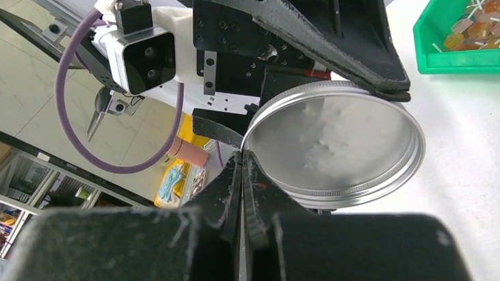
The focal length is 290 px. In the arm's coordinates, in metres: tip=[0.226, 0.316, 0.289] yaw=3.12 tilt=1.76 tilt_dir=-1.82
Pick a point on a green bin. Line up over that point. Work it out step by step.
Green bin: at (488, 60)
Spot straight below the gripper: (322, 204)
Error right in the image ≈ 0.153 m
Error up in the image ≈ 0.195 m
Image right, in the arm's axes = (cos(yaw), sin(yaw)) = (cos(3.12), sin(3.12)) = (-1.000, 0.022)
Image up, in the arm's axes = (-sin(yaw), cos(yaw)) = (-0.022, -1.000)
Move = error right × image right + error up × image up = 0.153 × (-1.000, 0.022) + 0.195 × (-0.022, -1.000) = (-0.157, -0.192) m
Target = tip + move = (0.226, 0.316) + (-0.157, -0.192) = (0.069, 0.124) m
Length of the move = √((-0.157)² + (-0.192)²) = 0.248 m
Lined up already (within 0.02 m)? 0.248 ≥ 0.02, so no
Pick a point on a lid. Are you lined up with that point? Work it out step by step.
Lid: at (334, 140)
Spot straight below the gripper: (322, 204)
Error right in the image ≈ 0.036 m
Error up in the image ≈ 0.001 m
Image right, in the arm's axes = (cos(yaw), sin(yaw)) = (cos(3.12), sin(3.12)) = (-1.000, 0.022)
Image up, in the arm's axes = (-sin(yaw), cos(yaw)) = (-0.022, -1.000)
Move = error right × image right + error up × image up = 0.036 × (-1.000, 0.022) + 0.001 × (-0.022, -1.000) = (-0.036, 0.000) m
Target = tip + move = (0.226, 0.316) + (-0.036, 0.000) = (0.190, 0.316) m
Length of the move = √((-0.036)² + 0.000²) = 0.036 m
Lined up (within 0.02 m)? 0.036 ≥ 0.02, so no
